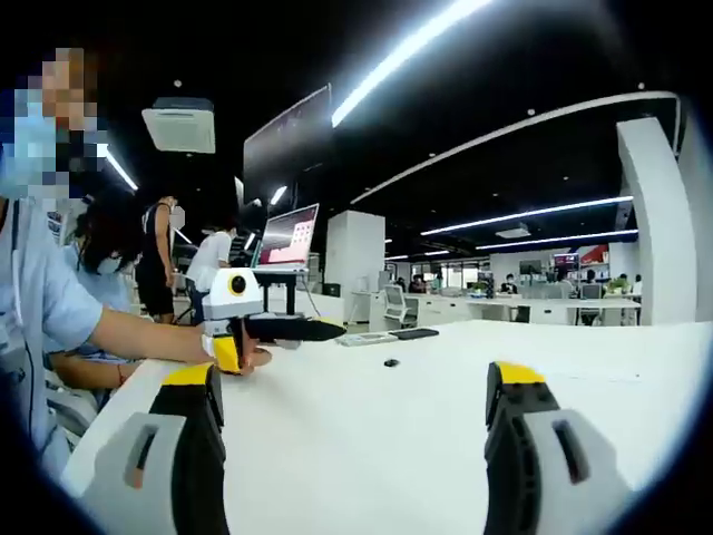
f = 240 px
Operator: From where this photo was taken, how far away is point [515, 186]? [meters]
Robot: around 3.30 m
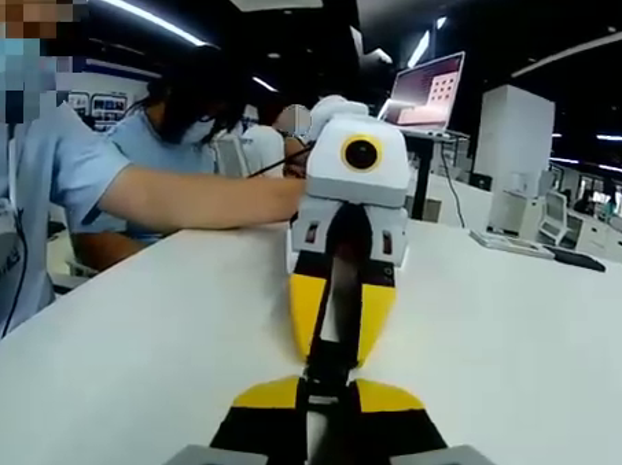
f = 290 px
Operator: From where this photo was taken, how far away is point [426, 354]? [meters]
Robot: around 0.15 m
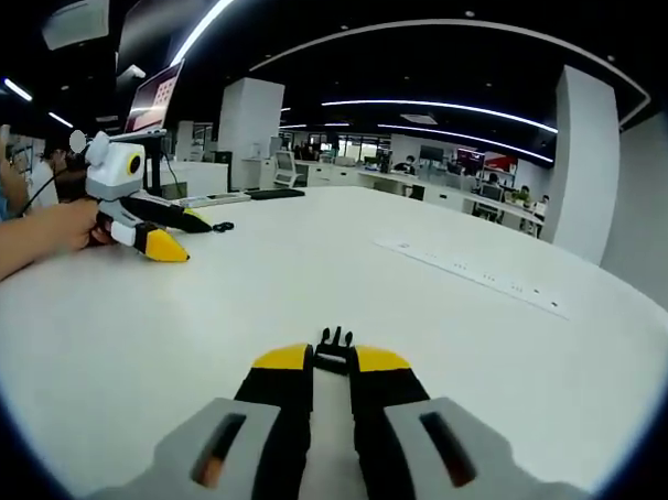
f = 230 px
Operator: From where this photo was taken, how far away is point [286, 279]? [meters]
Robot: around 0.20 m
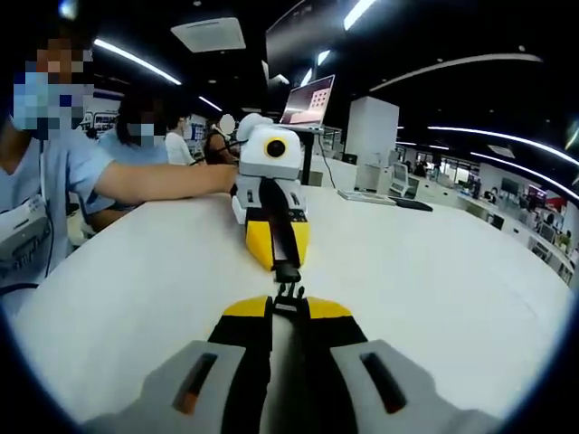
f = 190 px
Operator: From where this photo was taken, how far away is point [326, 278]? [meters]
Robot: around 0.16 m
